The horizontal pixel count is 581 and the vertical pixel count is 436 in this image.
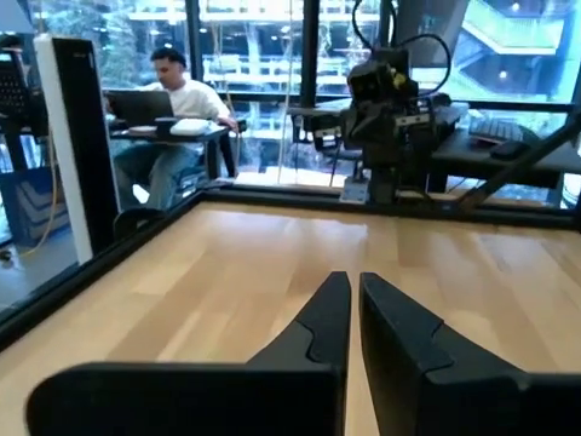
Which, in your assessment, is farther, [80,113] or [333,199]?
[80,113]

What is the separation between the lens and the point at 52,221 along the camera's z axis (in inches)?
108.91

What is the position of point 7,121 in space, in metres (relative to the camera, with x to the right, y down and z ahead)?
(-1.494, -0.509, 2.128)

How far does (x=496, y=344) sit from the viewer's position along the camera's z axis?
1.268ft

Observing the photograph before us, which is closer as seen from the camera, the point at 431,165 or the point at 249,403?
the point at 249,403

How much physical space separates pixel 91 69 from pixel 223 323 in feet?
3.899

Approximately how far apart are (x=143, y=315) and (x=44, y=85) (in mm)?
1123

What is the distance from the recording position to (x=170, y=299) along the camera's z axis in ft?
1.538

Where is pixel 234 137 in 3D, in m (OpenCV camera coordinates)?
(-0.367, -0.528, 2.603)

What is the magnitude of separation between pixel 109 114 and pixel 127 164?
0.312m

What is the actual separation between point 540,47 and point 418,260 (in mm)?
3061

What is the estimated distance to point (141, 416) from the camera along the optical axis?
3.7 centimetres

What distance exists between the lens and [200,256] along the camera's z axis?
1.882 ft

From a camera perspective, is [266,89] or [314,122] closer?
[314,122]

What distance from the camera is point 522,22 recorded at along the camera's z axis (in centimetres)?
275.1

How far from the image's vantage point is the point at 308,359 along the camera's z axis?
0.060 m

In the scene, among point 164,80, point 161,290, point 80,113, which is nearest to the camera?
point 161,290

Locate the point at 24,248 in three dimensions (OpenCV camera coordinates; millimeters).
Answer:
(-1762, 206, 2659)

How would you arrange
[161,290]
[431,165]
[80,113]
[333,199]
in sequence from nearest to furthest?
[161,290], [333,199], [431,165], [80,113]

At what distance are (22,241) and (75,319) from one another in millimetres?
2741

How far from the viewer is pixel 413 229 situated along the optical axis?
2.179 ft

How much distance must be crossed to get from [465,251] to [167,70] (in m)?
2.346

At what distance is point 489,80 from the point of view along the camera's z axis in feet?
9.521
